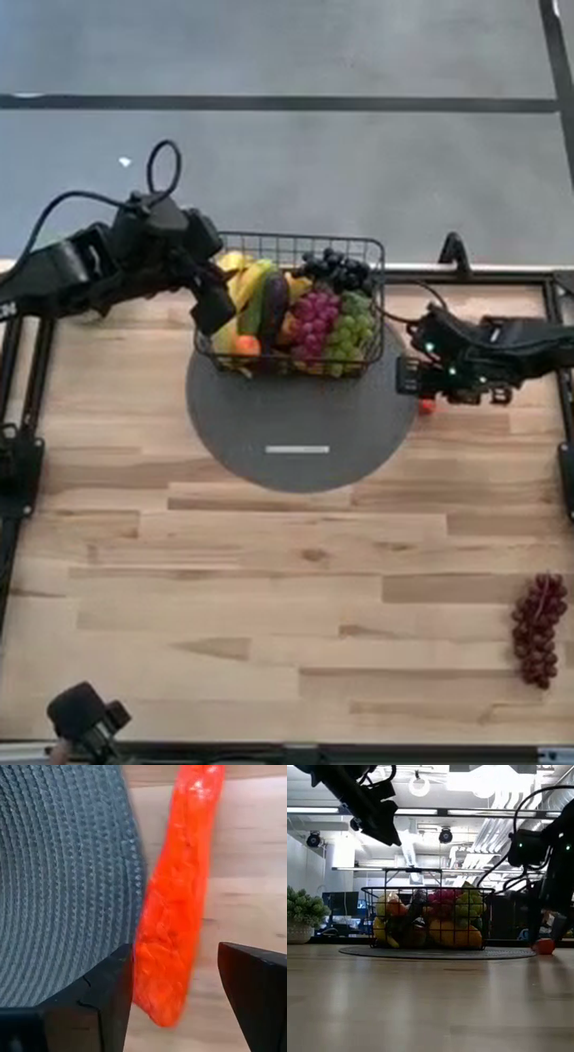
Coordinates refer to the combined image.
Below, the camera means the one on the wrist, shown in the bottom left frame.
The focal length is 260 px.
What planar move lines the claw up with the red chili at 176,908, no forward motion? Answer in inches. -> 0.0 inches left, then 0.7 inches up
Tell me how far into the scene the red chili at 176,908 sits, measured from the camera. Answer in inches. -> about 4.4 inches
